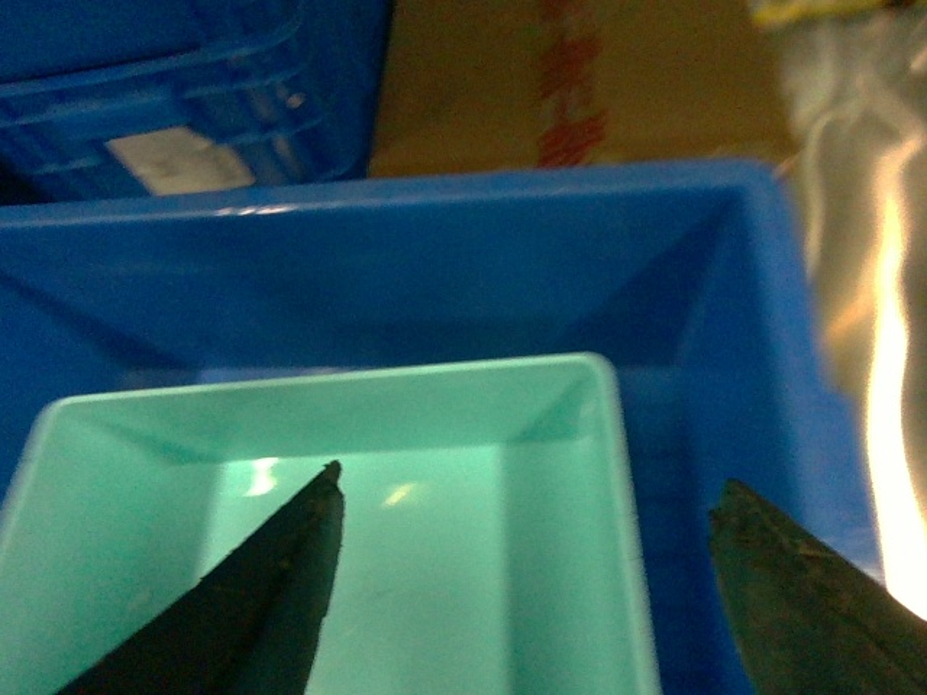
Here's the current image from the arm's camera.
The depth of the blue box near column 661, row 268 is 29 cm.
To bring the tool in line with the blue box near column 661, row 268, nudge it right.
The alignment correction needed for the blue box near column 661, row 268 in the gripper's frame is 8 cm right and 3 cm down.
